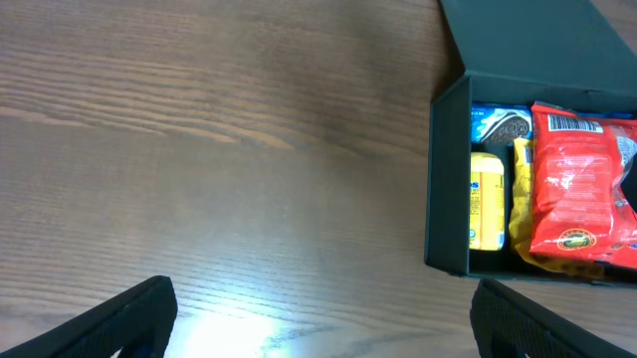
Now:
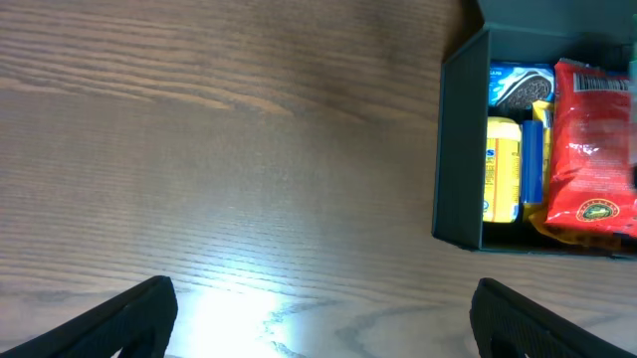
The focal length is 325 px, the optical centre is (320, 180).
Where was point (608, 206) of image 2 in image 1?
[586, 235]
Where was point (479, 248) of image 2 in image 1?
[466, 273]
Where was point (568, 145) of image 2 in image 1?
[547, 179]
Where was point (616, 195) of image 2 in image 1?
[592, 225]
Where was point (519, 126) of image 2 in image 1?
[501, 161]
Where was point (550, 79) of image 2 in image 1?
[528, 119]
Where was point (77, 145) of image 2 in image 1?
[93, 174]
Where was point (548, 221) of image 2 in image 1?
[532, 249]
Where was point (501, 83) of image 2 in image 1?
[483, 122]
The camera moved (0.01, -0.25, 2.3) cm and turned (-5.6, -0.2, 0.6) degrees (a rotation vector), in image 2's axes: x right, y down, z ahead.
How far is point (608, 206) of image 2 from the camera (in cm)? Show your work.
In image 1: (586, 235)
Lens distortion: small
Corrected for the turn = (586, 235) rotated by (5.6, 0.2, -0.6) degrees = (585, 200)
Parallax in x = 585 - 608 = -23 px
Pixels from centre = 585 - 320 = 265 px
Depth = (focal length · move right - pixels from centre · move ahead) / parallax = (325 · 0.01 - 265 · 2.3) / (-23) = (3.25 - 609.5) / (-23) = -606.25 / (-23) = 26.4 cm
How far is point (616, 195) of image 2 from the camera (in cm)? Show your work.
In image 1: (592, 225)
Lens distortion: small
Corrected for the turn = (592, 225) rotated by (5.6, 0.2, -0.6) degrees = (592, 190)
Parallax in x = 592 - 616 = -24 px
Pixels from centre = 592 - 320 = 272 px
Depth = (focal length · move right - pixels from centre · move ahead) / parallax = (325 · 0.01 - 272 · 2.3) / (-24) = (3.25 - 625.6) / (-24) = -622.35 / (-24) = 25.9 cm
